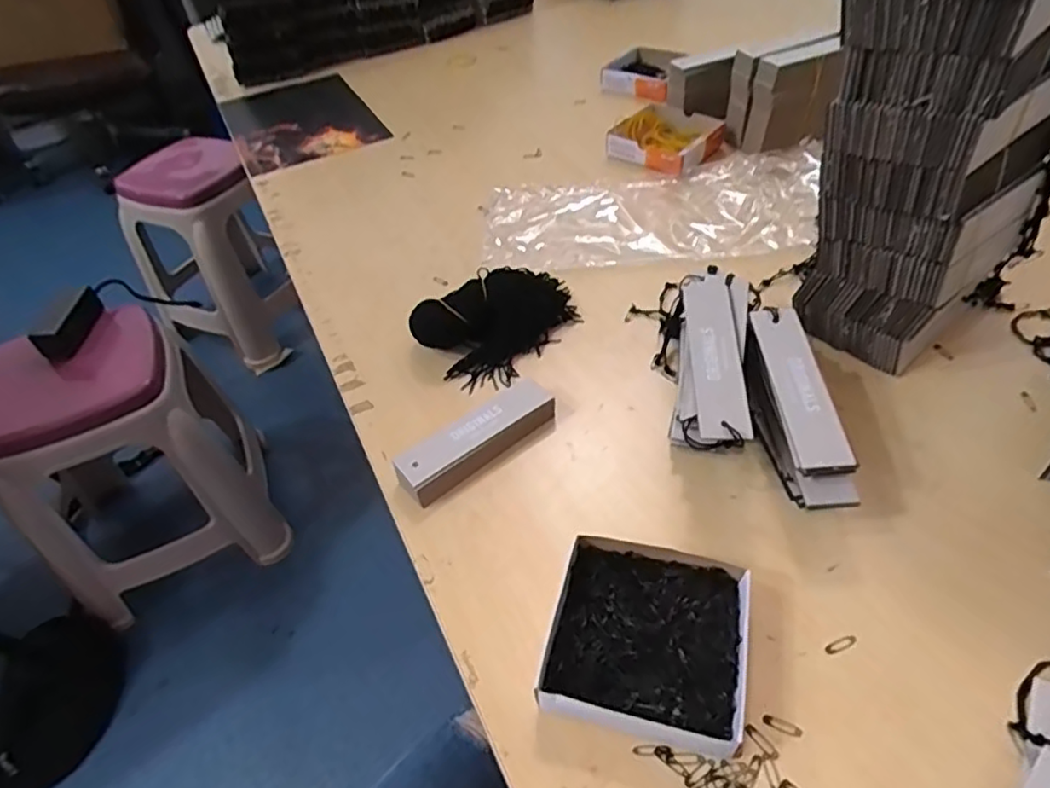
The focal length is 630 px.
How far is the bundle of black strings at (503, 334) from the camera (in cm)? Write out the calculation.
Edge pixels: (426, 347), (563, 282)
True size ≈ 13.3 cm
Size in pixels = √((563 - 426)² + (347 - 282)²) = 152 px
Depth = focal length · true size / size in pixels = 630 · 13.3 / 152 = 55.1 cm
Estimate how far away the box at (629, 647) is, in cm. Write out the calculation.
Edge pixels: (552, 618), (746, 668)
True size ≈ 11.3 cm
Size in pixels = √((746 - 552)² + (668 - 618)²) = 200 px
Depth = focal length · true size / size in pixels = 630 · 11.3 / 200 = 35.6 cm
